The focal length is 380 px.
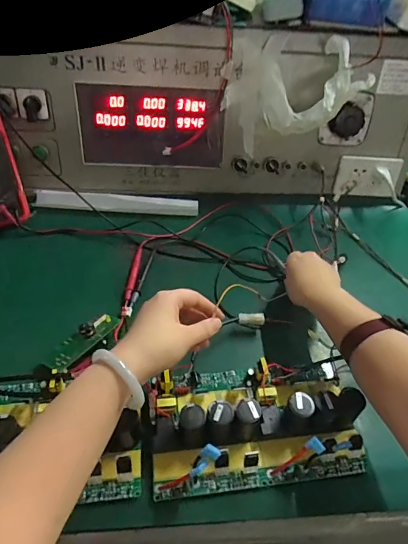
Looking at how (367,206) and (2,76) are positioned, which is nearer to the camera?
(2,76)

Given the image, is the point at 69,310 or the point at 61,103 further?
the point at 61,103

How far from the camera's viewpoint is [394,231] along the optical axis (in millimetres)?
736

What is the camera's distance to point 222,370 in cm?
52.1

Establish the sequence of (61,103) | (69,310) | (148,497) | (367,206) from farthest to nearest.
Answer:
(367,206) → (61,103) → (69,310) → (148,497)

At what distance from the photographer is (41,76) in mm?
623

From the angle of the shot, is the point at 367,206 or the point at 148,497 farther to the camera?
the point at 367,206

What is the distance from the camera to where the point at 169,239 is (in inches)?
26.26

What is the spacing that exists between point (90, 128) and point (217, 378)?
0.479 m

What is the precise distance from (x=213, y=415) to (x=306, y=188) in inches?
18.93

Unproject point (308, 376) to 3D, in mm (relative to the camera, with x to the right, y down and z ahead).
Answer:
(138, 138, 506)

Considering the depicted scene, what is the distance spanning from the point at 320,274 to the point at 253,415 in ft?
0.690

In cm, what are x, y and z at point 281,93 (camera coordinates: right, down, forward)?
(12.3, -28.3, 60.8)

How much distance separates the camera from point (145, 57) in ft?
2.027

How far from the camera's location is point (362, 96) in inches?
25.77

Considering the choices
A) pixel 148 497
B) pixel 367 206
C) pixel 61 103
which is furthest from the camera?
pixel 367 206

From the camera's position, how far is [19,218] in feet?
2.132

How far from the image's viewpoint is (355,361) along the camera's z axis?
1.334ft

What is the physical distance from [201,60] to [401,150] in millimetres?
387

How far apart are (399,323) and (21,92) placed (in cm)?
65.7

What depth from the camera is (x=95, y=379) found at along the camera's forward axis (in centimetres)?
31.2

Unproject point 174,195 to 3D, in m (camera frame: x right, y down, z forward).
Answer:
(-0.056, -0.147, 0.743)

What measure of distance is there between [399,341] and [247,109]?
463 millimetres
